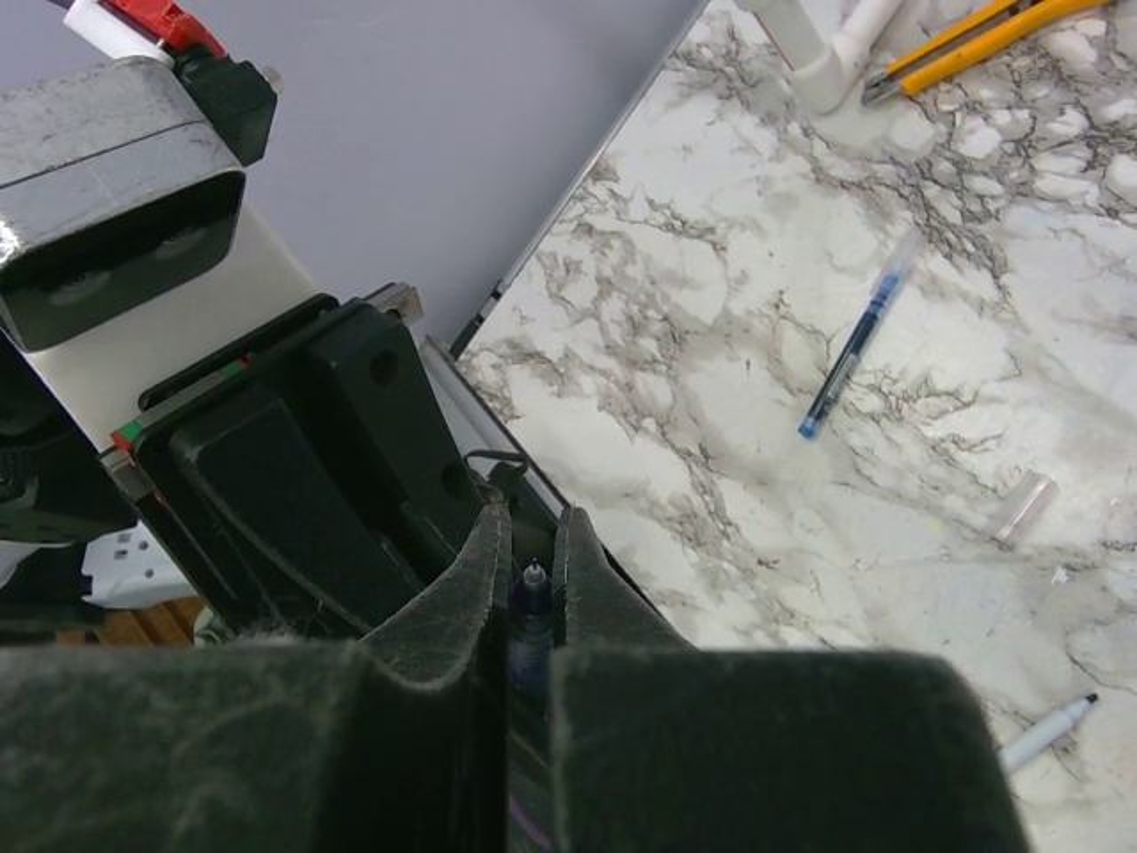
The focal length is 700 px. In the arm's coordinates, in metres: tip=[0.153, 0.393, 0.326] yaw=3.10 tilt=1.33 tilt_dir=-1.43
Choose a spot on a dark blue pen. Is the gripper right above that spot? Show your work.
Dark blue pen: pixel (901, 258)
Where the gripper would land: (910, 642)
Offset right in the picture ≈ 0.042 m
Offset up in the picture ≈ 0.224 m
Picture right, in the arm's axes = (cos(yaw), sin(yaw)) = (cos(3.10), sin(3.10)) = (-0.999, 0.042)
Picture up, in the arm's axes = (-sin(yaw), cos(yaw)) = (-0.042, -0.999)
Move = offset right × picture right + offset up × picture up = 0.042 × (-0.999, 0.042) + 0.224 × (-0.042, -0.999) = (-0.051, -0.222) m
Goal = tip + move = (0.153, 0.393) + (-0.051, -0.222) = (0.102, 0.171) m
Length of the move = √((-0.051)² + (-0.222)²) = 0.228 m
Lined up (within 0.02 m)? 0.228 ≥ 0.02, so no
